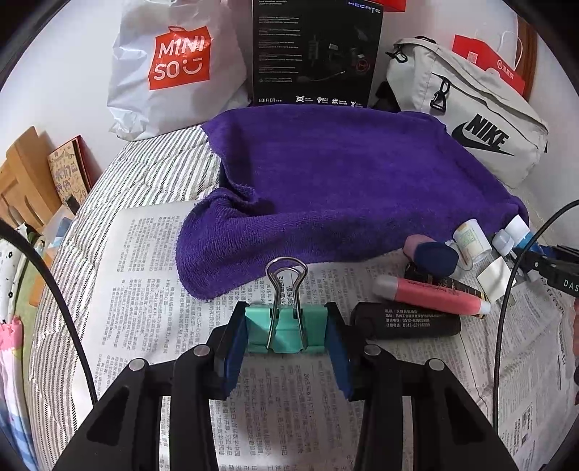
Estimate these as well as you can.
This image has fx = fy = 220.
- The spot at pixel (x=275, y=117) further away than the spot at pixel (x=432, y=333)? Yes or no?
- Yes.
- i need the depth for the spot at pixel (x=222, y=300)
Report lengths in meters. Roughly is fine.
- 0.13m.
- how far away is the spot at pixel (x=332, y=234) from the camera in this shot
Report lengths in meters. Roughly is fine.
- 0.12m.
- What depth does the camera see the spot at pixel (x=129, y=114) at (meters)? Roughly is fine.
- 0.23m.
